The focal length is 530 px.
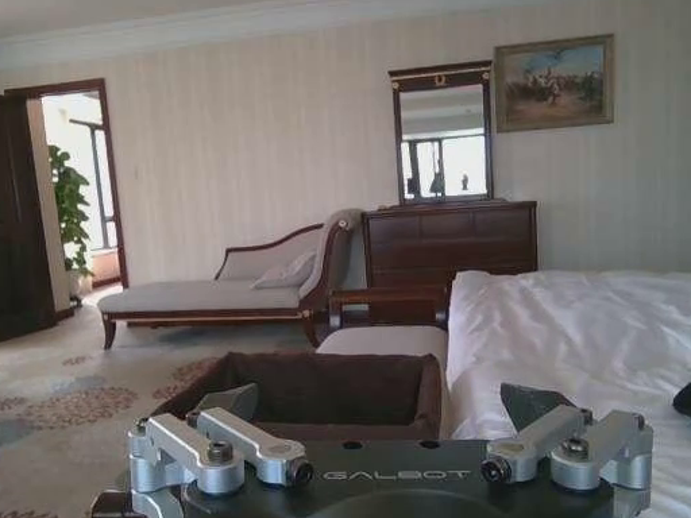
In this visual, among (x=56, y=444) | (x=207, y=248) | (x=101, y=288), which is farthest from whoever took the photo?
(x=101, y=288)

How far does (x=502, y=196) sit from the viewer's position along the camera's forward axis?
394.0 centimetres

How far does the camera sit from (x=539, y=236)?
3.926 meters

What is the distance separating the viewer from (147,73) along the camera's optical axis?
14.045ft

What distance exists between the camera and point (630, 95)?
372.3 centimetres

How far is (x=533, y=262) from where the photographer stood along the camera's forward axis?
3.487m

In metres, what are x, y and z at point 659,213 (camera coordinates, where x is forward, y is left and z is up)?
(3.773, -2.245, 0.324)

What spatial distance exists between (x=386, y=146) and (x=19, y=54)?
123.90 inches

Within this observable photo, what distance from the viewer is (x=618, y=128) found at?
376.0cm

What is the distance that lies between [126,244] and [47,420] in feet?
7.117

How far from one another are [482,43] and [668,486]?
12.432 ft

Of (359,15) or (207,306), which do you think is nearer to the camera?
(207,306)

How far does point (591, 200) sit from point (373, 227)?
5.325 ft

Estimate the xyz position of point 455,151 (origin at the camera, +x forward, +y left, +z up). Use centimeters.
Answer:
(392.9, -80.9, 78.8)

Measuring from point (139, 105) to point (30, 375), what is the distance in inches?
88.30

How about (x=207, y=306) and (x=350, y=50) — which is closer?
(x=207, y=306)

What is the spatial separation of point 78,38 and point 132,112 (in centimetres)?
74.2

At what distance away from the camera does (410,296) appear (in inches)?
83.68

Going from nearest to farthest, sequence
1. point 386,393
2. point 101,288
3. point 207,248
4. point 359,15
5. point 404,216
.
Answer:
point 386,393 → point 404,216 → point 359,15 → point 207,248 → point 101,288

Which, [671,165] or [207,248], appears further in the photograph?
[207,248]

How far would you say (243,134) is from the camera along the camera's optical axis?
4.206m

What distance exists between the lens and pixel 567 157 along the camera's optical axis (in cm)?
383.6

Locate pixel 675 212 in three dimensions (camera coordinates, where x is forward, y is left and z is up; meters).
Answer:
(3.755, -2.352, 0.332)
